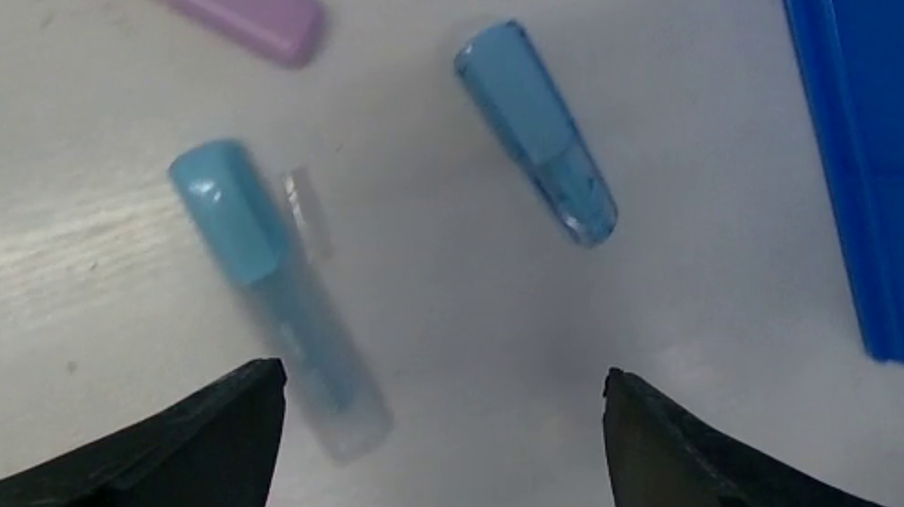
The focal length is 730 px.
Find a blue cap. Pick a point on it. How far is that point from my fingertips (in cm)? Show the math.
Where the fingertips would meet: at (439, 382), depth ≈ 14.9 cm
Blue cap: at (216, 179), depth ≈ 22.6 cm
Ahead = object depth - fingertip depth = 22.6 - 14.9 = 7.7 cm
Right of the fingertips ≈ -7.3 cm
Down from the fingertips ≈ -5.5 cm
Straight-line distance = sqrt(ahead^2 + right^2 + down^2) = sqrt(7.7^2 + (-7.3)^2 + (-5.5)^2) = 12.0 cm
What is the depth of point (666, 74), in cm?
27.2
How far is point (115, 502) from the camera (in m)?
0.080
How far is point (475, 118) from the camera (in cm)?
25.7
